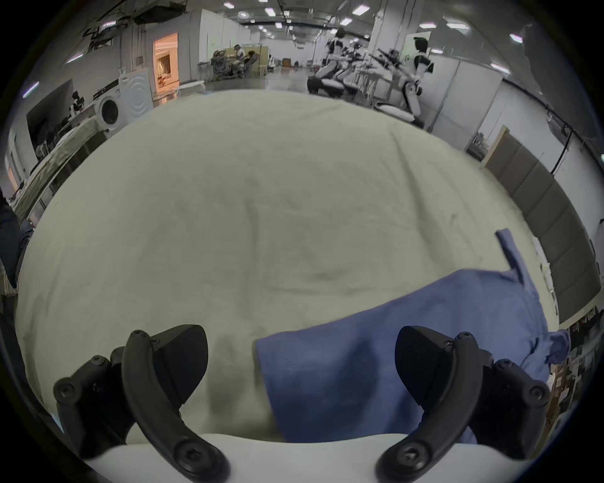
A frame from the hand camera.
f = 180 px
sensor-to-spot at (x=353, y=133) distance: 32.1 centimeters
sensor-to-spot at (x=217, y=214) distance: 14.8 centimeters
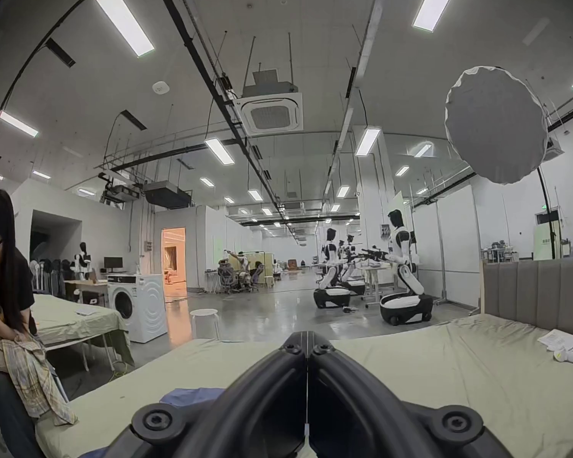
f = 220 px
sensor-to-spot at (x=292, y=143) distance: 768.4 centimeters
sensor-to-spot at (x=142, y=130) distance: 579.8 centimeters
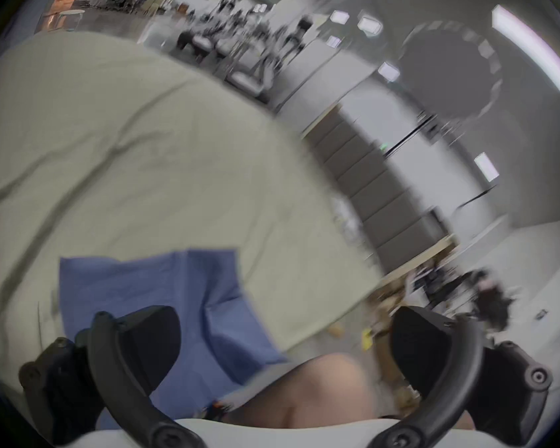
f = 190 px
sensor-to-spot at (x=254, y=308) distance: 27.4 centimeters
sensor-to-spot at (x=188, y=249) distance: 24.7 centimeters
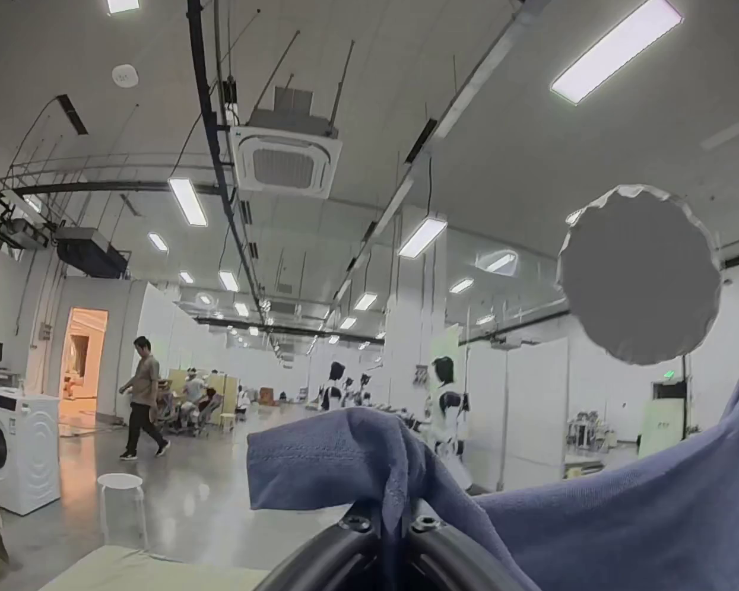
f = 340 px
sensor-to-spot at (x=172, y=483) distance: 299.3 centimeters
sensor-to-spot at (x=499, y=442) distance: 350.1 centimeters
